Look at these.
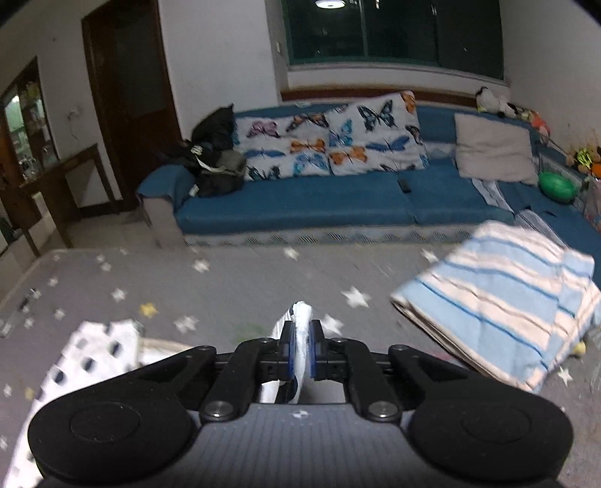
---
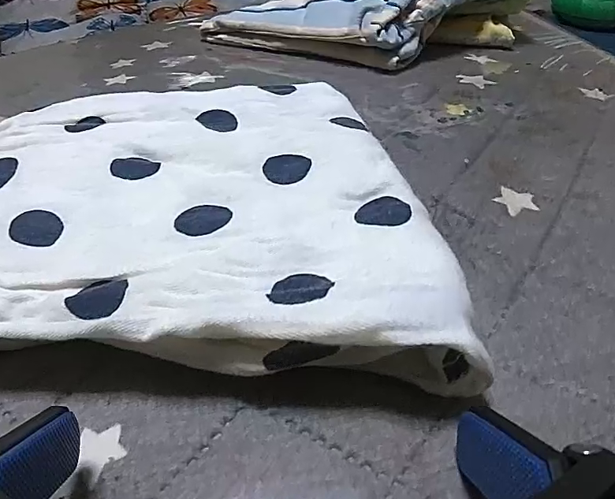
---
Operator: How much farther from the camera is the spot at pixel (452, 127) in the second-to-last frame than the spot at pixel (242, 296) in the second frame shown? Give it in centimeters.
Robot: 123 centimeters.
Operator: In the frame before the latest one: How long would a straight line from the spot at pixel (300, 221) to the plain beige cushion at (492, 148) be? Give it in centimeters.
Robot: 130 centimeters.
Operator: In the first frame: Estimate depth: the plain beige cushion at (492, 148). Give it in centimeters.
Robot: 131 centimeters.
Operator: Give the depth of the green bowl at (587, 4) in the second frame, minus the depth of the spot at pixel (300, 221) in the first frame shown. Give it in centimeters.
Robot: 40 centimeters.
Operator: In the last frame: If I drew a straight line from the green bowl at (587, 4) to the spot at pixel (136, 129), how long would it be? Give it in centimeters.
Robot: 178 centimeters.
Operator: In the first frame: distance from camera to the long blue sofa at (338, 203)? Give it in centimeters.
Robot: 120 centimeters.
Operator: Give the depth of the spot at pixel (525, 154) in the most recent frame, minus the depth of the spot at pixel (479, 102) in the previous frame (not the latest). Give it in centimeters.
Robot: -111 centimeters.
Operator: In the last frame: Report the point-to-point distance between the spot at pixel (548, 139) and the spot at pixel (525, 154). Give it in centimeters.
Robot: 3 centimeters.
